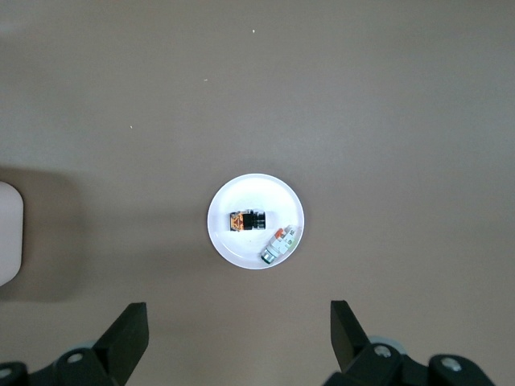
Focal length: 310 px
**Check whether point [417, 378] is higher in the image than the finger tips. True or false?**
False.

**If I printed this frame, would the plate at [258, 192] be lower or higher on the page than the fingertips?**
In the frame, the plate at [258, 192] appears higher than the fingertips.

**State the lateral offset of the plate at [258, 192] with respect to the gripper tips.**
About 1.4 cm to the right, I think.

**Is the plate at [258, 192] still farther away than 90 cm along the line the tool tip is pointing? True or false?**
False.

